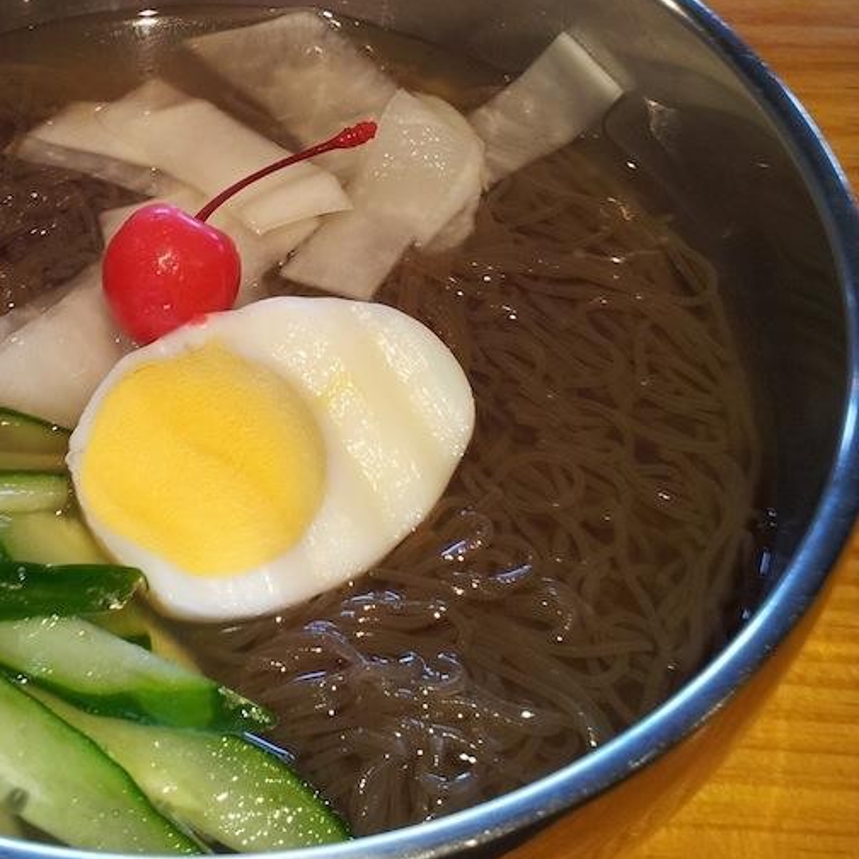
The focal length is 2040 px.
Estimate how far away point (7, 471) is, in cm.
28.2
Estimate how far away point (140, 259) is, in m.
0.297
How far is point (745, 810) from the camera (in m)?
0.265
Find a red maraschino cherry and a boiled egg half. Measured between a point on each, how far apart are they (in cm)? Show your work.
Red maraschino cherry: pixel (188, 253), depth ≈ 29.7 cm
Boiled egg half: pixel (270, 450), depth ≈ 28.2 cm
Difference across the image ≈ 3.0 cm
Depth difference = 29.7 − 28.2 = 1.5 cm
Straight-line distance = √(difference across the image² + depth difference²) = √(3.0² + 1.5²) = 3.4 cm
